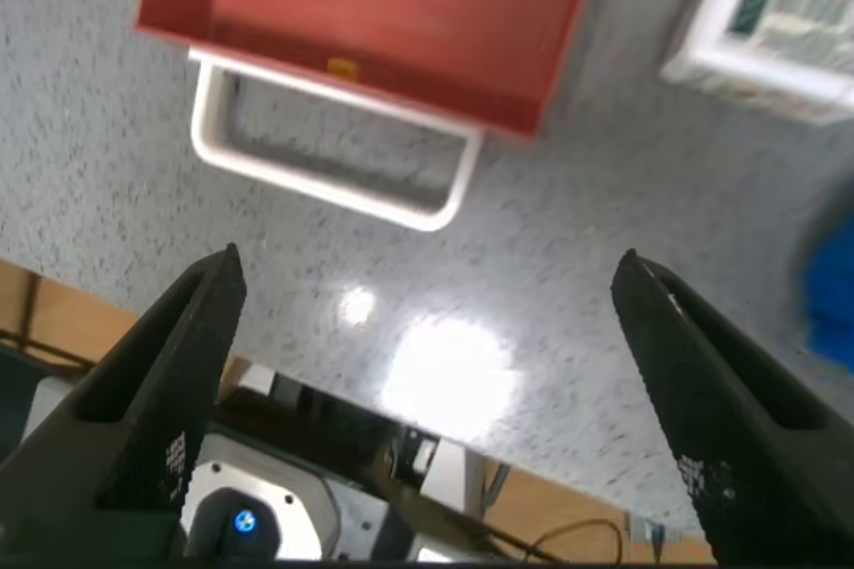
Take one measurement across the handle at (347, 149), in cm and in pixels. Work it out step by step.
Real size ≈ 14.9 cm
Edge pixels: (193, 106), (468, 184)
Size in pixels = √((468 − 193)² + (184 − 106)²) = 286 px
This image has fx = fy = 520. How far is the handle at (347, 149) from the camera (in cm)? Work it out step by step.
Distance from the camera = focal length × real size ÷ size in pixels = 520 × 14.9 ÷ 286 = 27.1 cm
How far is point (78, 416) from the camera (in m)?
0.075
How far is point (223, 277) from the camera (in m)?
0.111
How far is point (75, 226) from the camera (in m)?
0.333
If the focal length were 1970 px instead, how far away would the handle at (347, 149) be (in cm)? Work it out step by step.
Distance from the camera = focal length × real size ÷ size in pixels = 1970 × 14.9 ÷ 286 = 102.6 cm
